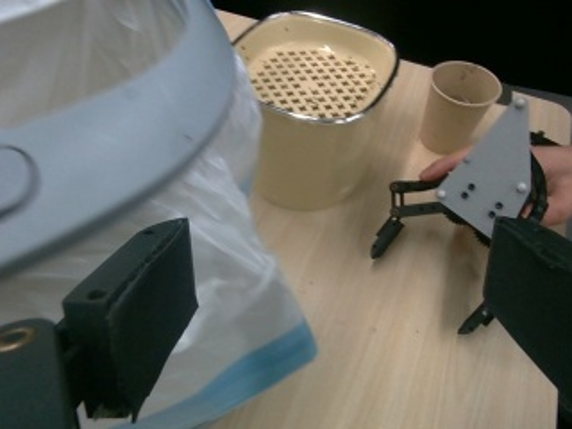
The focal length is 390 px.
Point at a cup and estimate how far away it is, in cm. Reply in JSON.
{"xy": [467, 86], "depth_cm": 44.1}
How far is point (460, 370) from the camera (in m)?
0.312
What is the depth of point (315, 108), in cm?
34.1
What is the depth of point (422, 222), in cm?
39.6
